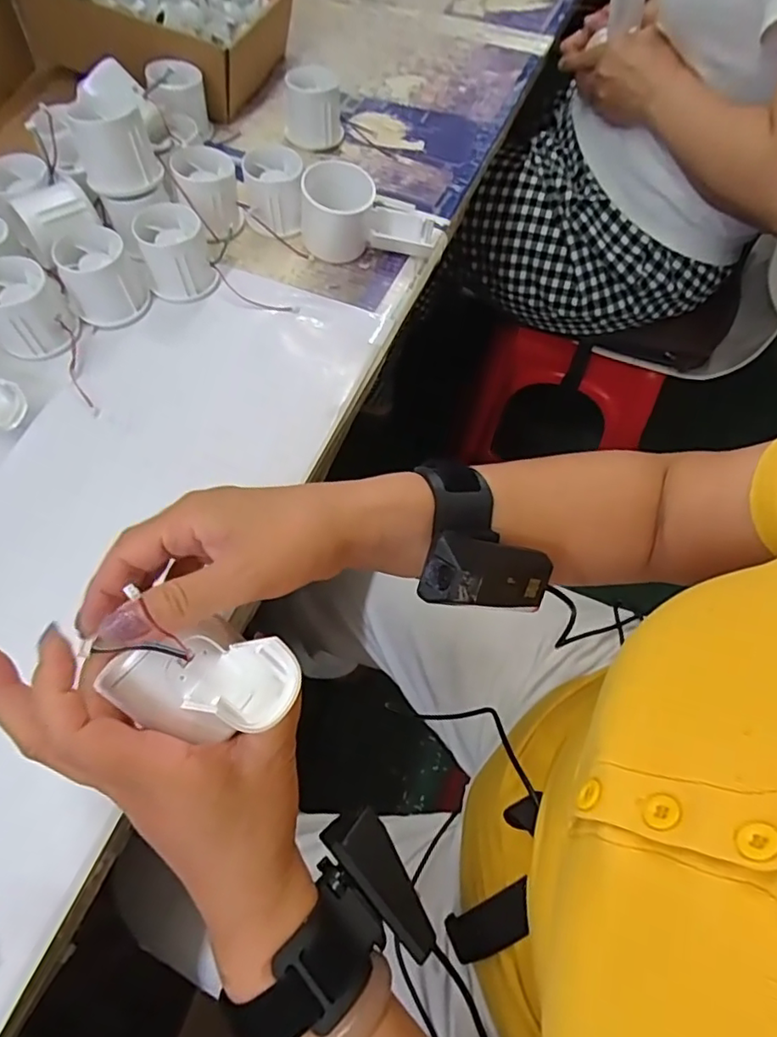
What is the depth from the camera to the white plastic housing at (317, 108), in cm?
55.5
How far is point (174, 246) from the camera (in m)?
0.431
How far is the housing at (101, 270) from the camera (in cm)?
44.4
